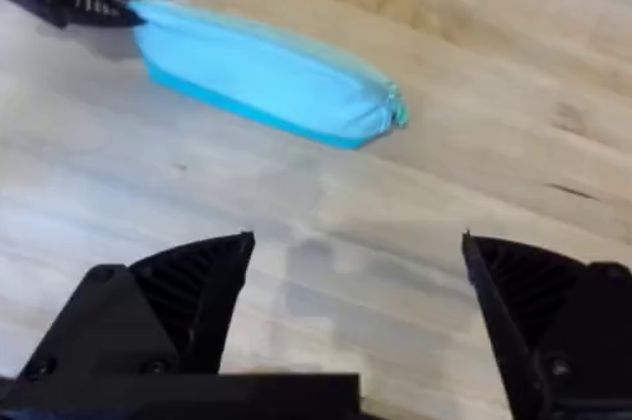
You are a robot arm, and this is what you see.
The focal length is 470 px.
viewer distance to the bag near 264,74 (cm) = 38.4
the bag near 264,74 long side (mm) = 253
